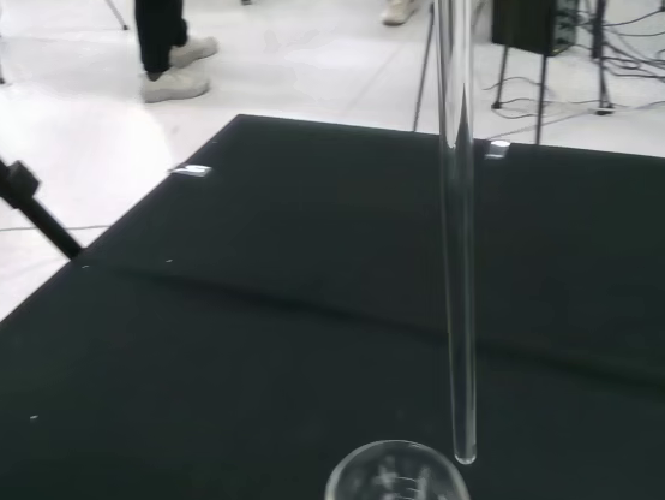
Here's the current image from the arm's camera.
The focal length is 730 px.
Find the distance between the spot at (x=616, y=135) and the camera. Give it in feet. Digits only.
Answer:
7.6
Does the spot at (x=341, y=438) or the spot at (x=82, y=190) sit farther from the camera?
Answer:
spot at (x=82, y=190)
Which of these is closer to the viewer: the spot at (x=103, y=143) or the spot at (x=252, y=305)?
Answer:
spot at (x=252, y=305)
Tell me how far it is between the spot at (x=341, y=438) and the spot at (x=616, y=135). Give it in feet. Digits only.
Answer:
6.8
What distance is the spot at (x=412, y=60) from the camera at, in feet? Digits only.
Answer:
9.6
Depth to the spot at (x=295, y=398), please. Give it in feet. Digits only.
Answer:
1.8
